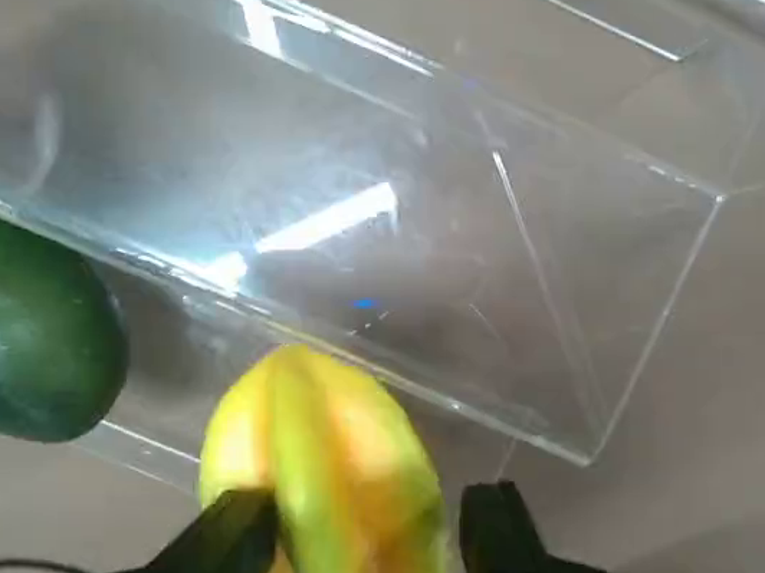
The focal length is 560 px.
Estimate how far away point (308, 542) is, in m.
0.139
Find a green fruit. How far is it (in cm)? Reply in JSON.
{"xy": [33, 345], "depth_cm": 15.2}
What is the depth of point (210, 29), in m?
0.216
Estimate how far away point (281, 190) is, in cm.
22.4
